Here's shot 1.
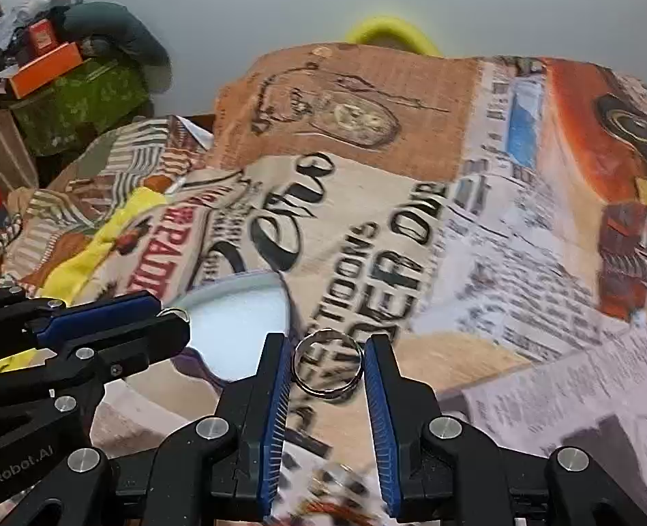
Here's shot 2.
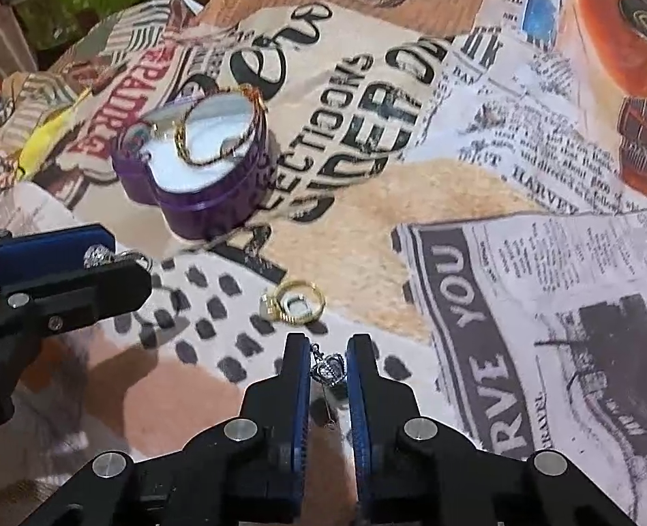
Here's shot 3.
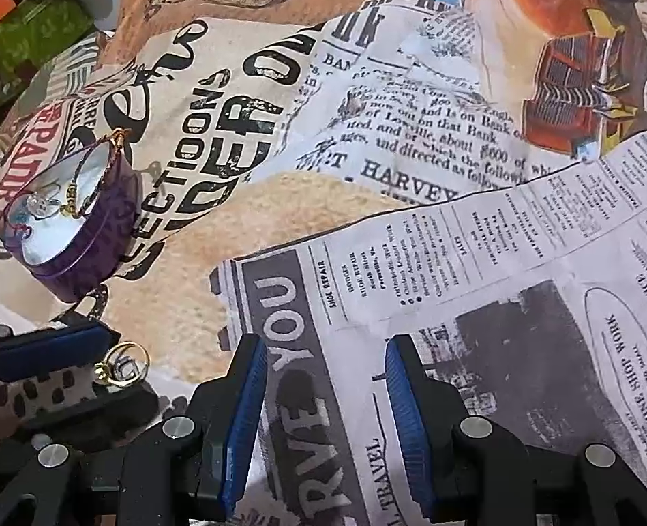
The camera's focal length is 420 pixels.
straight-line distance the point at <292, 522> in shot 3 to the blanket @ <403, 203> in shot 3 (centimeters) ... 14.0
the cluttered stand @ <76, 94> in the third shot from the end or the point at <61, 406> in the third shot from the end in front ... point at <61, 406> in the third shot from the end
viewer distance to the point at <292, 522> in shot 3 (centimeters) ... 11.2
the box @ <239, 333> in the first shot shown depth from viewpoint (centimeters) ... 28.4
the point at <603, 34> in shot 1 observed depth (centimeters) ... 95.8
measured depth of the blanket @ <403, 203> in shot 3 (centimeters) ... 19.0
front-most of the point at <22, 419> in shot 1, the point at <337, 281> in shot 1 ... point at <22, 419> in shot 1
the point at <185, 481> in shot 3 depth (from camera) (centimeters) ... 6.7
